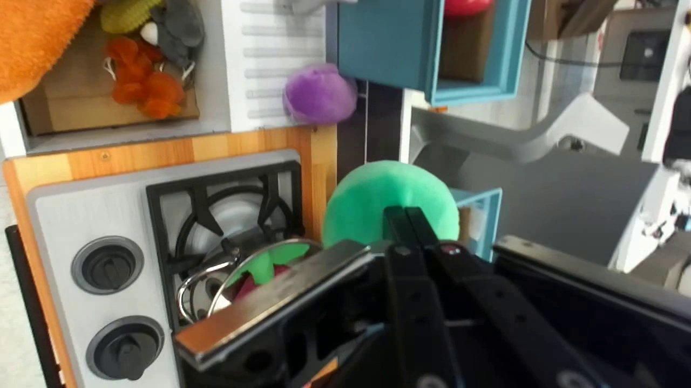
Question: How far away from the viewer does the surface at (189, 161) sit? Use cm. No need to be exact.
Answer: 33 cm

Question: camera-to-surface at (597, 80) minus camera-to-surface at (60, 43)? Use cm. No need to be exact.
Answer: 177 cm

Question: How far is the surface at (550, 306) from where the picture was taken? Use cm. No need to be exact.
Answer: 11 cm

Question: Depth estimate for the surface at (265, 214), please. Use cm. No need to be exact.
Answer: 37 cm

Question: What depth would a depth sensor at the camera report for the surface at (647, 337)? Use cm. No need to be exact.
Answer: 9 cm

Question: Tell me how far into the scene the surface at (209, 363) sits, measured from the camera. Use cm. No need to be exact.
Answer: 8 cm

